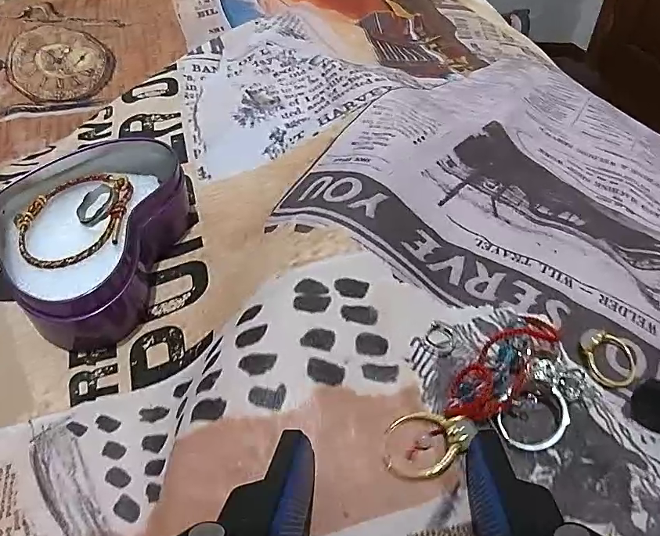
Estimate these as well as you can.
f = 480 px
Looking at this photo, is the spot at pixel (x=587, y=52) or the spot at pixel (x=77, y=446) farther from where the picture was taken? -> spot at pixel (x=587, y=52)
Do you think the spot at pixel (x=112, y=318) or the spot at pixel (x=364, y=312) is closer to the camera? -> spot at pixel (x=364, y=312)
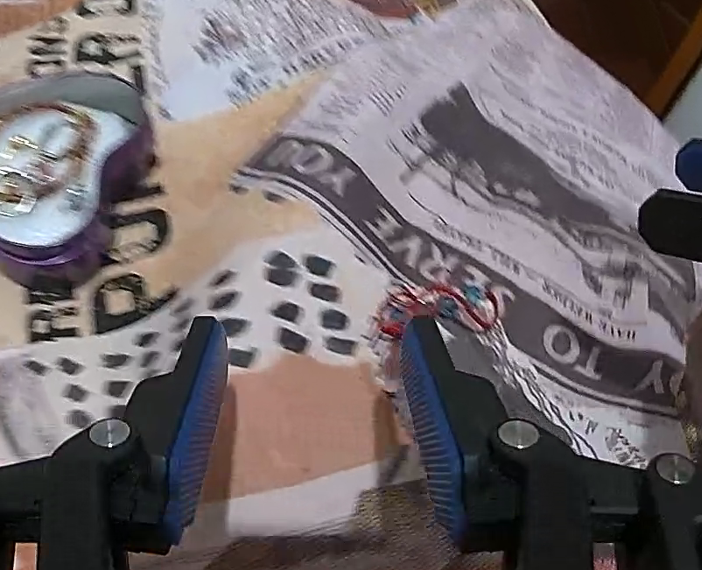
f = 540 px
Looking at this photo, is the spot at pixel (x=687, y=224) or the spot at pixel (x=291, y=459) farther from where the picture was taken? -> spot at pixel (x=291, y=459)
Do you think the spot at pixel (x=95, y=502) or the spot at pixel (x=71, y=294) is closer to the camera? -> spot at pixel (x=95, y=502)
